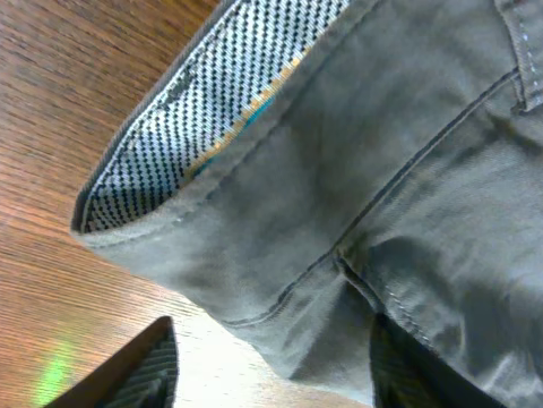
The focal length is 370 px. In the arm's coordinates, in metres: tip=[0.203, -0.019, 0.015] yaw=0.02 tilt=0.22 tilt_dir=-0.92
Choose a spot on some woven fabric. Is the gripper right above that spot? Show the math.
Woven fabric: at (243, 60)
Going straight down, the gripper lands at: (261, 254)
Gap right in the image: about -0.004 m
Gap up in the image: about 0.062 m
Image right, in the arm's axes = (cos(yaw), sin(yaw)) = (cos(0.02), sin(0.02)) = (1.000, 0.020)
Image up, in the arm's axes = (-sin(yaw), cos(yaw)) = (-0.020, 1.000)
Move = gap right * image right + gap up * image up = -0.004 * (1.000, 0.020) + 0.062 * (-0.020, 1.000) = (-0.005, 0.062) m
Goal = tip + move = (0.203, -0.019) + (-0.005, 0.062) = (0.198, 0.043) m
Distance to move = sqrt((-0.005)^2 + 0.062^2) = 0.062 m
Lined up (within 0.02 m)? 0.062 >= 0.02, so no
